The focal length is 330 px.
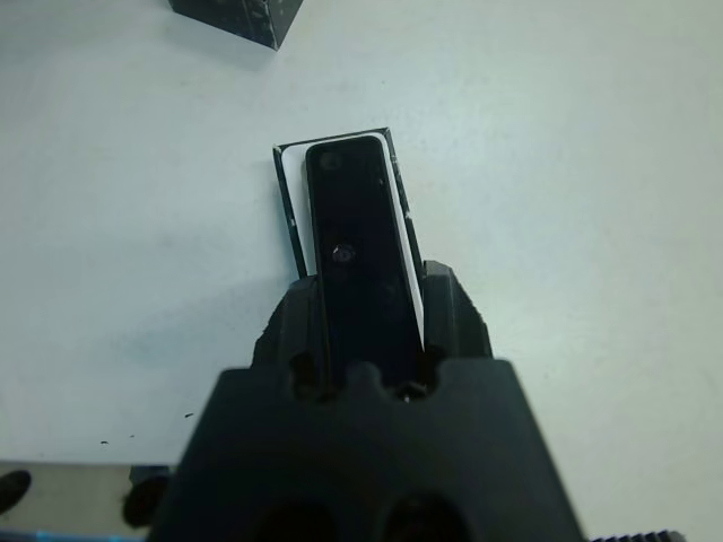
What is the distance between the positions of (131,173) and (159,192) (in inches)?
0.61

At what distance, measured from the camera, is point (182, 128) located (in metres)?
0.152

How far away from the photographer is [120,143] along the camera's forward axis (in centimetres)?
15.0

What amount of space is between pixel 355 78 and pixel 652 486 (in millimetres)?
244

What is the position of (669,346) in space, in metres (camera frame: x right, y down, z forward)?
(0.147, 0.028, 0.164)

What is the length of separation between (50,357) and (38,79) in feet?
0.422

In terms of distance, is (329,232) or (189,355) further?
(189,355)

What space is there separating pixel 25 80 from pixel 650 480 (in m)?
0.354

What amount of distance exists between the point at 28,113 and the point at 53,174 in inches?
1.31

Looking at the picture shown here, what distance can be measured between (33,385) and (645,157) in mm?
308

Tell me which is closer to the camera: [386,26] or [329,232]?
[329,232]

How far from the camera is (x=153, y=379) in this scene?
0.144 metres

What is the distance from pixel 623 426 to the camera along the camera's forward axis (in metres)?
0.160

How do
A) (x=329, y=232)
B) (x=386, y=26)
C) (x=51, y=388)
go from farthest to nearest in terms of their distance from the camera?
(x=386, y=26) > (x=51, y=388) > (x=329, y=232)

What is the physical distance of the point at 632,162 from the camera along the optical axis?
0.555ft

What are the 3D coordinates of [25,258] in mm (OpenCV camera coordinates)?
(-153, -14, 143)

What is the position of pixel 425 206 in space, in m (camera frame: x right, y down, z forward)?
(0.025, -0.040, 0.159)

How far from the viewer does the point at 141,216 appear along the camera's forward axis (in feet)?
0.487

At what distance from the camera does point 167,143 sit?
151mm

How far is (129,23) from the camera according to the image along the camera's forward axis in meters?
0.153

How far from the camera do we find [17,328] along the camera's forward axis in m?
0.141

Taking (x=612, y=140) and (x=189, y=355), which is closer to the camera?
(x=189, y=355)

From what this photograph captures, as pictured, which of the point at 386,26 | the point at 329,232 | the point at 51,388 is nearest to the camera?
the point at 329,232
